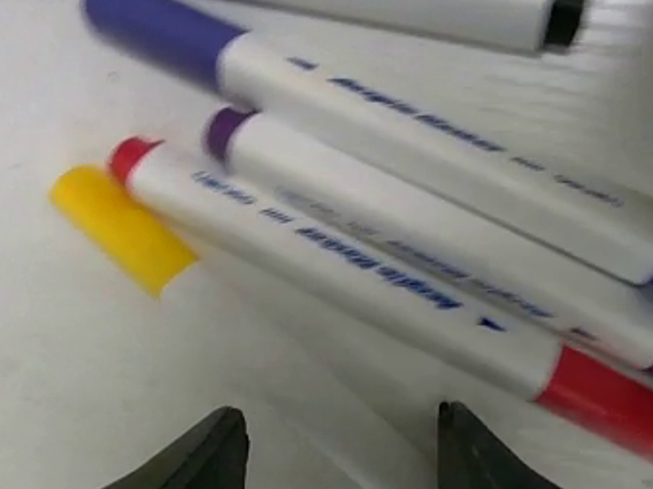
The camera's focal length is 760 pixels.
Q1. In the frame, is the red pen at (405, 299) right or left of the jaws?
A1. Right

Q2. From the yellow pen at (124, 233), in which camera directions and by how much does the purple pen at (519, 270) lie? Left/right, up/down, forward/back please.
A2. 7.5 cm right, 0.8 cm down, 1.6 cm back

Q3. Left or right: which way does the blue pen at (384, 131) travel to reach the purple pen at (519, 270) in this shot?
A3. Right

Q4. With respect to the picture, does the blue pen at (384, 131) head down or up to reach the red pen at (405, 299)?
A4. Down

